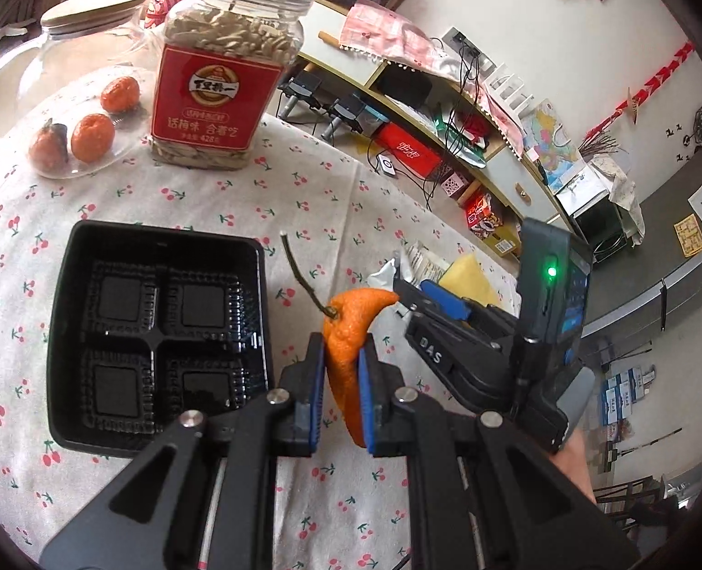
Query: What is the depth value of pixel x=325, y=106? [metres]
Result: approximately 0.851 metres
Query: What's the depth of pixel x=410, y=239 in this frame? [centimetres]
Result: approximately 28.8 centimetres
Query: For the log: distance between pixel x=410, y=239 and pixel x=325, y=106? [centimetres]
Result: approximately 82.7 centimetres
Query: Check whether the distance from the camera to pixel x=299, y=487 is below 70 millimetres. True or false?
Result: false
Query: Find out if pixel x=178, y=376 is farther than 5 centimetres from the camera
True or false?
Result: true
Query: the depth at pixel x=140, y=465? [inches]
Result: approximately 1.6 inches
